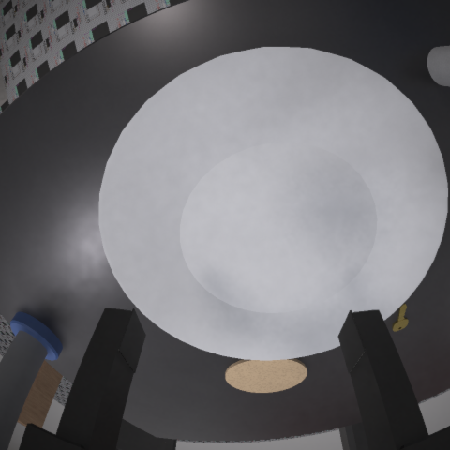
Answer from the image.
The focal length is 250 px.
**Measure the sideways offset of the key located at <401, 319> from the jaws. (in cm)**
right: 17.0 centimetres

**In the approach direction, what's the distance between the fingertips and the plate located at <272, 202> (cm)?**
approx. 7.9 centimetres

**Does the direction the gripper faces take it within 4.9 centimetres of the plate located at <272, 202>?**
yes

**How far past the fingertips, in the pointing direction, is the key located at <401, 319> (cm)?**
approx. 7.5 centimetres

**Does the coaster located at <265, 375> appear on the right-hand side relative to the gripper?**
yes

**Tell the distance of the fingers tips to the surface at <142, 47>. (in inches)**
approx. 6.3 inches

